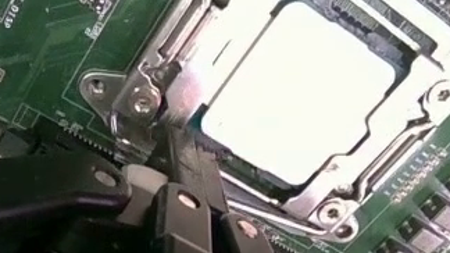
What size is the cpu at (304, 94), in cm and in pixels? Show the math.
Actual size ≈ 4.4 cm
Endpoints: (256, 165), (348, 31)
Size in the image = √((348 - 256)² + (165 - 31)²) = 163 px
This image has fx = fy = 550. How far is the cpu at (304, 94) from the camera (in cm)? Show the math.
Depth = focal length × actual size / size in the image = 550 × 4.4 / 163 = 14.8 cm
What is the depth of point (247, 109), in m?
0.153
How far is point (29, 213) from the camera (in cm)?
9.3
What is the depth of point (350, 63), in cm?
14.7
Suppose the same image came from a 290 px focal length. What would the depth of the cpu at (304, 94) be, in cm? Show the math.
Depth = focal length × actual size / size in the image = 290 × 4.4 / 163 = 7.8 cm
